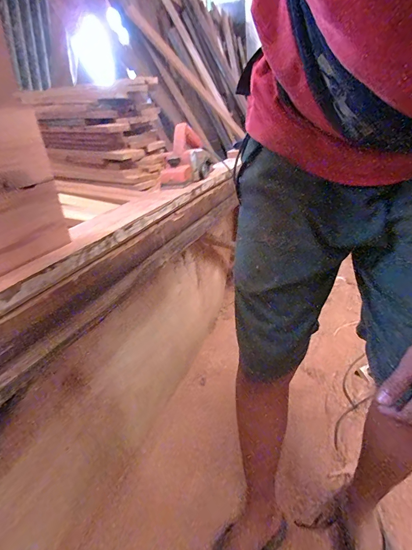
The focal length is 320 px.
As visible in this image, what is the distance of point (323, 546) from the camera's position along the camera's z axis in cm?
74.7

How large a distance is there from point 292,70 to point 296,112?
2.11 inches

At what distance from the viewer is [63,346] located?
1.640 feet

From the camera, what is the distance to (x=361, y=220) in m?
0.457

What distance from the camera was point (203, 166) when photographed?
93.9cm

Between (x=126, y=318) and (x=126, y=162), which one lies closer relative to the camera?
(x=126, y=318)

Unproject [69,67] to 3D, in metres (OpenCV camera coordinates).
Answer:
(-1.024, -1.553, 2.293)

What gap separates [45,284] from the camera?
0.452 m

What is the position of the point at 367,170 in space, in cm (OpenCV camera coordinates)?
(22.7, -14.7, 44.4)

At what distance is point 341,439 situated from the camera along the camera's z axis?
0.965 metres

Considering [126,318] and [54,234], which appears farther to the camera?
[126,318]

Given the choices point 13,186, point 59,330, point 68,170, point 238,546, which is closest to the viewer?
point 13,186

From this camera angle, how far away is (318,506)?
2.704ft

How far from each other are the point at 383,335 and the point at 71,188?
3.585ft

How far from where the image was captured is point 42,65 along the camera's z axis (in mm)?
2085

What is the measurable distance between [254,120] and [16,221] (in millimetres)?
394

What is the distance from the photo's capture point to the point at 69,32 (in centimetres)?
218.9

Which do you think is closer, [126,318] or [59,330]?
[59,330]

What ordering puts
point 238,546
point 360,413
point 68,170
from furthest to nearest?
point 68,170
point 360,413
point 238,546

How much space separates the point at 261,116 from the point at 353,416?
3.051 ft

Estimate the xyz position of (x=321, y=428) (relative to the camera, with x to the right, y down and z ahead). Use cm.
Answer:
(35.5, 46.8, 100.9)

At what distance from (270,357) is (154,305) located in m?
0.502

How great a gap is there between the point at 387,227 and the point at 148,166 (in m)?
1.069
